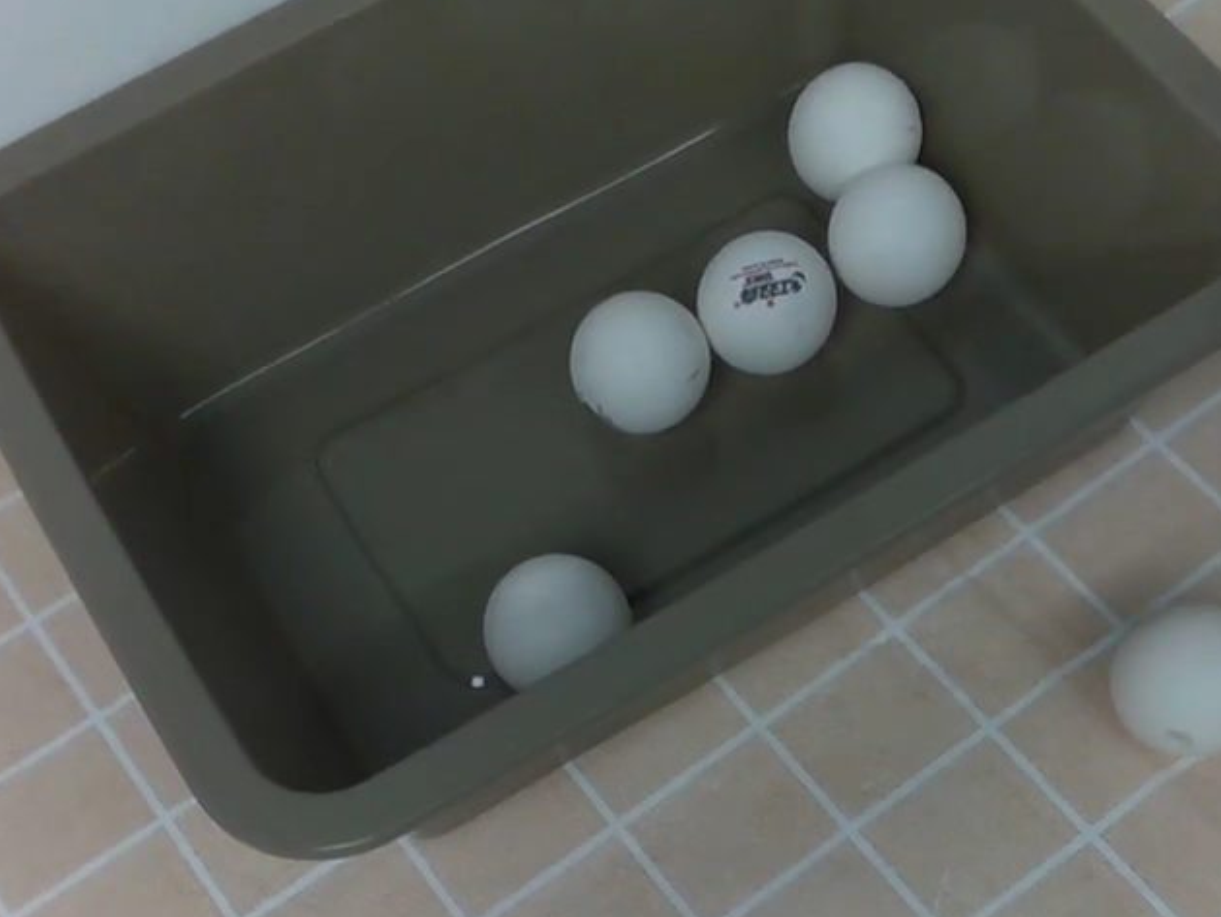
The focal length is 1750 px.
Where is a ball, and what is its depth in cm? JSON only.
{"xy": [894, 220], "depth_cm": 49.7}
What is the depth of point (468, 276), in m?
0.543
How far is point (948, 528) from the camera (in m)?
0.483
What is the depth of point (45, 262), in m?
0.471
